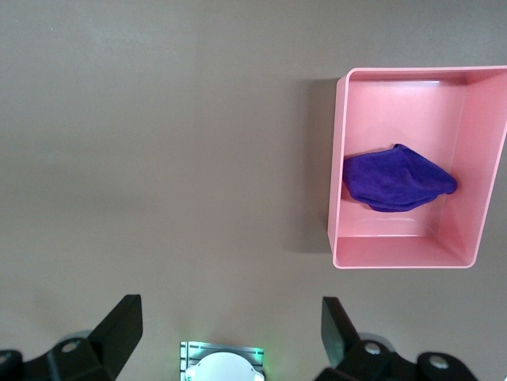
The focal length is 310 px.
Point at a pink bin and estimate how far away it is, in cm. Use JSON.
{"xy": [341, 159], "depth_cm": 47.6}
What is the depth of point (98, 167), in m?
0.586
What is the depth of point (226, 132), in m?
0.558
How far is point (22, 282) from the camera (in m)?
0.675
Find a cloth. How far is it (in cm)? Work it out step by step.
Location: (396, 190)
Edge pixels: (349, 191), (440, 167)
Size in the image = sqrt((440 - 349)^2 + (191 - 167)^2) = 94 px
Real size ≈ 17.1 cm
Depth = focal length * real size / size in the image = 310 * 17.1 / 94 = 56.4 cm
